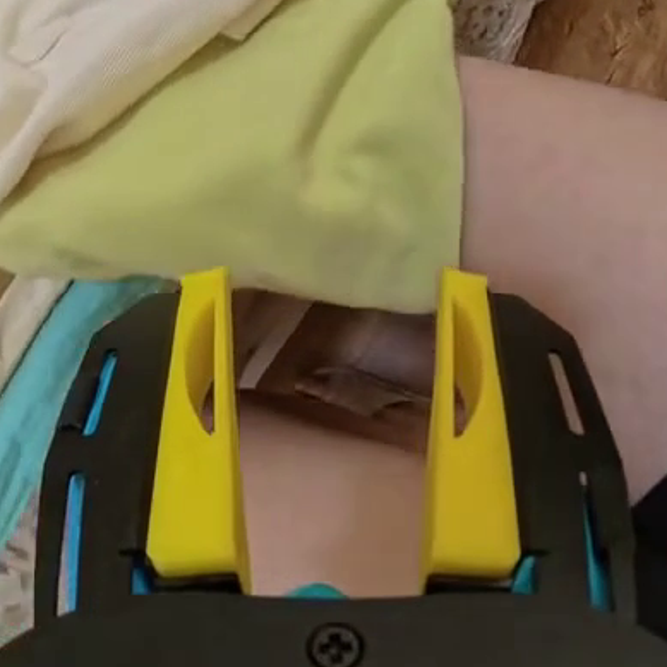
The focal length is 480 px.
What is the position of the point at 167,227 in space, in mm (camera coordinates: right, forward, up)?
(-73, 200, 45)

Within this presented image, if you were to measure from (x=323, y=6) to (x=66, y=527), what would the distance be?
246 millimetres

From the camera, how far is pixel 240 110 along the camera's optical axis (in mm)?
199

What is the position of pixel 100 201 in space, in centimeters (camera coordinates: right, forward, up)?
(-10.5, 19.6, 5.7)

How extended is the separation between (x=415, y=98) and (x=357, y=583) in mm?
202

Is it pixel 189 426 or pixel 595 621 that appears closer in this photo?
pixel 595 621

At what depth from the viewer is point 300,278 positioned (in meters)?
0.199

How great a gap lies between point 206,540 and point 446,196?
0.156 metres

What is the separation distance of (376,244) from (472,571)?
0.140 metres

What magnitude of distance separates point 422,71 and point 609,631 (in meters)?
0.202

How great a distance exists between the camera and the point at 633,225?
6.81 inches

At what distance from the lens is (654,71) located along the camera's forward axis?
778 millimetres

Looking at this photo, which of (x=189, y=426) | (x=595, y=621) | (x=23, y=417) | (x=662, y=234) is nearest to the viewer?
(x=595, y=621)

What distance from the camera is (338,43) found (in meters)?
0.199

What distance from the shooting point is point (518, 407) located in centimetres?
8.4

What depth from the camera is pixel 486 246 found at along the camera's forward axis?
199mm

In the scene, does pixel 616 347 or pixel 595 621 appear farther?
pixel 616 347

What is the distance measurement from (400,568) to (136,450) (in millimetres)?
148

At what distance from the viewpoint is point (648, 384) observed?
0.177m

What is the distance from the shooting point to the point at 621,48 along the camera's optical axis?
795mm

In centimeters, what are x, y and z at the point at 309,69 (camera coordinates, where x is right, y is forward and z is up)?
(-1.2, 19.7, 11.9)

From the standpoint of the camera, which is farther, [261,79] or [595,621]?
[261,79]

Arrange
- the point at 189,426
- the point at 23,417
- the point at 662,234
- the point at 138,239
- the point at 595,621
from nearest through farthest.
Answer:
the point at 595,621
the point at 189,426
the point at 662,234
the point at 138,239
the point at 23,417
